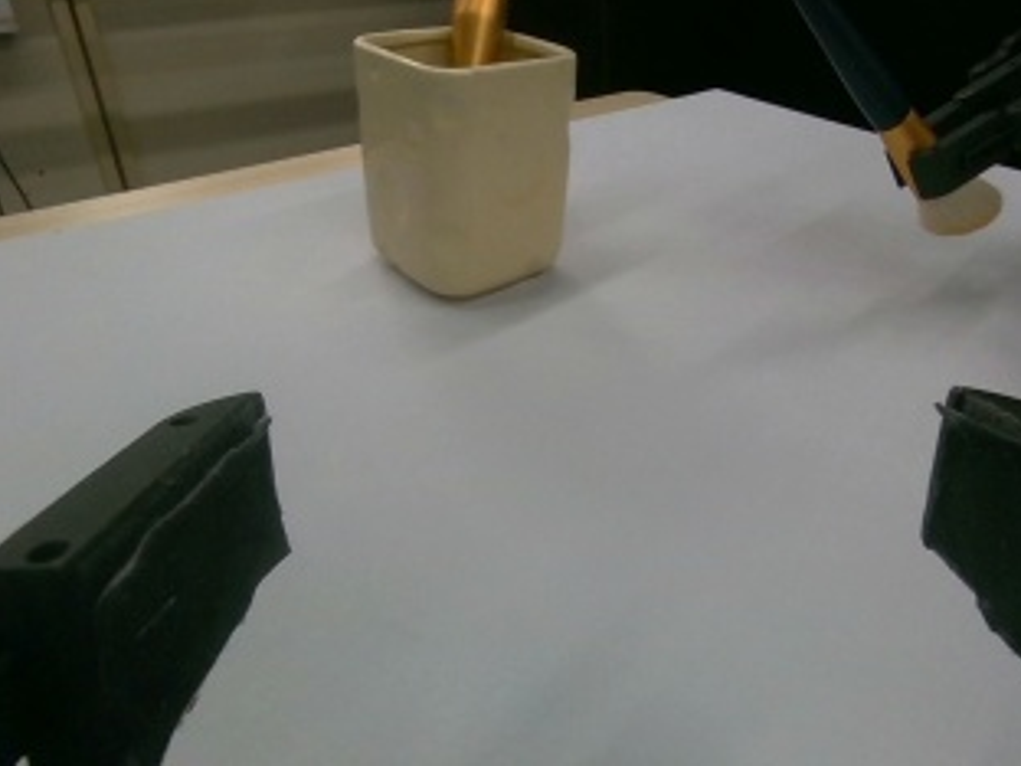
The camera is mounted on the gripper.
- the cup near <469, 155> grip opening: 10 centimeters
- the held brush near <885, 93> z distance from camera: 30 centimeters
